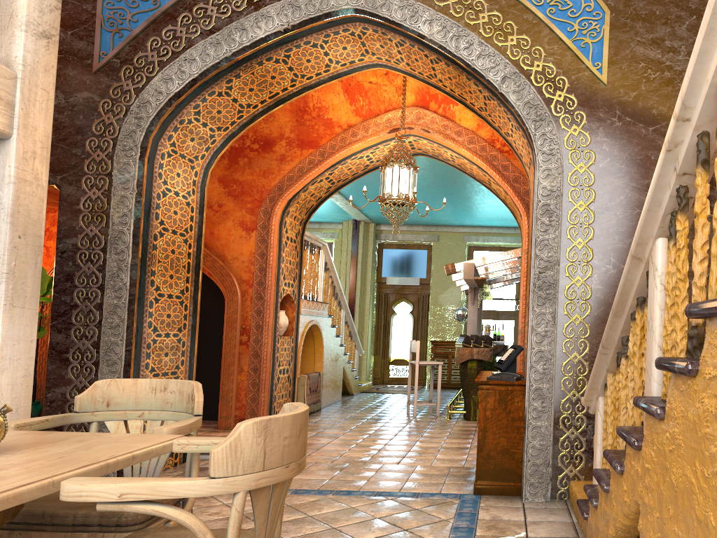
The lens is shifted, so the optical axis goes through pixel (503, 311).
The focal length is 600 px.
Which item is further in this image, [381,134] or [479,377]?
[381,134]

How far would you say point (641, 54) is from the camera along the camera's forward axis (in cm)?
548

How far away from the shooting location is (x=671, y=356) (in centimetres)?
259

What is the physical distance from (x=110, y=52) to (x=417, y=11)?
284 centimetres

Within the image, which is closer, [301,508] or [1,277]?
[1,277]

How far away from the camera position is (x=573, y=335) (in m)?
5.38

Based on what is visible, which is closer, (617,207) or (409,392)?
(617,207)

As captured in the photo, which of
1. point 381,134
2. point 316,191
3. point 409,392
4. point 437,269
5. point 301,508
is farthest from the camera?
point 437,269

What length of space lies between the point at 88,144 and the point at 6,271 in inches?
109

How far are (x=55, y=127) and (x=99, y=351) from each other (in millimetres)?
2114

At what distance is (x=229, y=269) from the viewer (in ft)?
28.3

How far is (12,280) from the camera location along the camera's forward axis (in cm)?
333

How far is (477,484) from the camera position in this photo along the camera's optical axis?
17.7ft

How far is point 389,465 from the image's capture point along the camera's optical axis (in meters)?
6.52

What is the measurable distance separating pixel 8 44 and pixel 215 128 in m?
2.91

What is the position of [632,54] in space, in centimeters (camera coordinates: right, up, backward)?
(116, 237, -548)

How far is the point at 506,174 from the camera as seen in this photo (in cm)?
865

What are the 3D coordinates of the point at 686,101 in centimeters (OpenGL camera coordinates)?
(67, 78, -220)

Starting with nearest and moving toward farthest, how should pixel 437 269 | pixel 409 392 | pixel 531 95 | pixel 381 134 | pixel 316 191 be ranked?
pixel 531 95
pixel 381 134
pixel 316 191
pixel 409 392
pixel 437 269

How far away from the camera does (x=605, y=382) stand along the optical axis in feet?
13.2

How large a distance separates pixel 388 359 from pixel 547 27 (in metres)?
12.2

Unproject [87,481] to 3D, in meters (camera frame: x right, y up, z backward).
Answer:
(-1.16, -0.48, -1.68)

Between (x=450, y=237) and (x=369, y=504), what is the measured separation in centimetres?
1200
